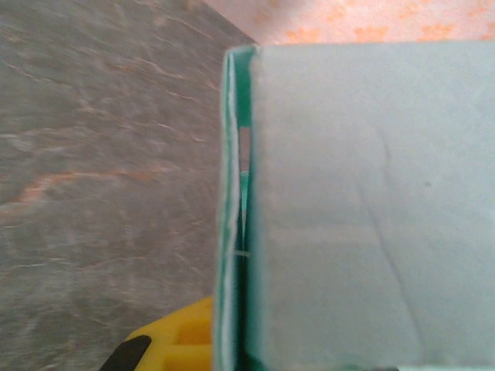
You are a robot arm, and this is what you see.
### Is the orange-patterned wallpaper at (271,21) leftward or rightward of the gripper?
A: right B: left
A

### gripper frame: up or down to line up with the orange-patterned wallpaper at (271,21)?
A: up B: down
A

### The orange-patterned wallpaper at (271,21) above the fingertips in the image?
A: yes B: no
A

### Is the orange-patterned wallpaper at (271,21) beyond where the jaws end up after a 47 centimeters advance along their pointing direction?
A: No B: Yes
A

